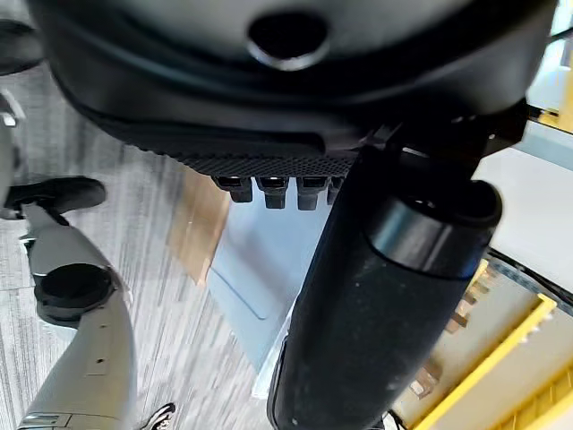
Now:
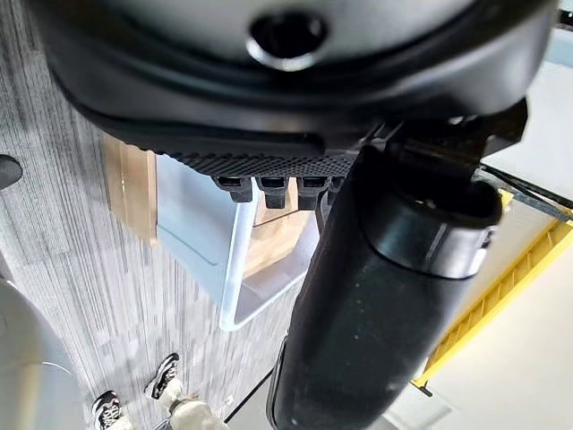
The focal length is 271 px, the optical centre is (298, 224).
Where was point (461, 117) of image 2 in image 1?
on the gripper
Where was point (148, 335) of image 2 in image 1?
[154, 376]
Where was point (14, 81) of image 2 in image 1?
hidden
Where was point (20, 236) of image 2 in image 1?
hidden
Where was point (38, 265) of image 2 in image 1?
hidden
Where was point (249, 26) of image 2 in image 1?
on the gripper
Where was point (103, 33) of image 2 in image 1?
on the gripper
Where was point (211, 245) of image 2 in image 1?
[263, 298]
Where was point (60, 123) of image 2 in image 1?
[153, 161]
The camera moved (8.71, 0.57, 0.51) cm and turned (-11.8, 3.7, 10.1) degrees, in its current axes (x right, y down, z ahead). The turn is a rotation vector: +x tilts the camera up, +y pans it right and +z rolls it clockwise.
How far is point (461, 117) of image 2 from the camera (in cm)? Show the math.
Match in image 1: it moves with the camera, so can't triangulate
Depth ≈ 5.3 cm
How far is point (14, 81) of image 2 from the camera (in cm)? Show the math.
Match in image 1: hidden, so can't triangulate
Depth ≈ 46.4 cm
